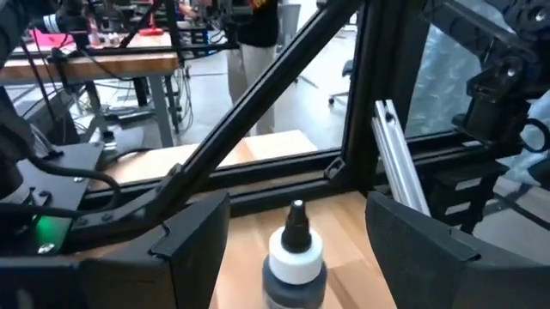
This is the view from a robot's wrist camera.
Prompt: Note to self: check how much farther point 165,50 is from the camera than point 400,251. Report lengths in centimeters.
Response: Point 165,50 is 118.9 cm farther back.

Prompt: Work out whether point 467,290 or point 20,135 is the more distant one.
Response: Point 20,135, it's more distant.

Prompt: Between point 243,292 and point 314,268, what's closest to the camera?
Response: That would be point 314,268.

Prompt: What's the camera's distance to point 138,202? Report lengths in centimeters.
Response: Maybe 26.6 cm.

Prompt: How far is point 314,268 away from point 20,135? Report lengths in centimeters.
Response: They're about 25.7 cm apart.

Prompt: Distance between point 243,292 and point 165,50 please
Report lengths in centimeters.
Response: About 130.4 cm apart.

